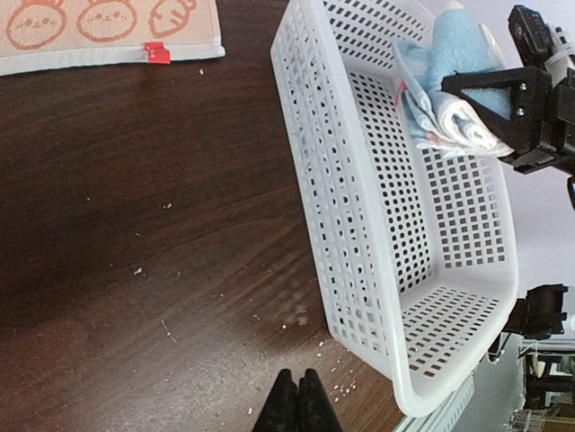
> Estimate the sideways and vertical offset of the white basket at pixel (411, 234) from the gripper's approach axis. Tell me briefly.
Go 131 mm to the right and 60 mm down.
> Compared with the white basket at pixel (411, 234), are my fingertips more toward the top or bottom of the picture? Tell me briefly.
The fingertips are nearer the bottom of the picture than the white basket at pixel (411, 234).
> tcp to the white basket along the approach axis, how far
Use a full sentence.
Along the gripper's pointing direction, the white basket lies ahead of the fingertips by 235 mm.
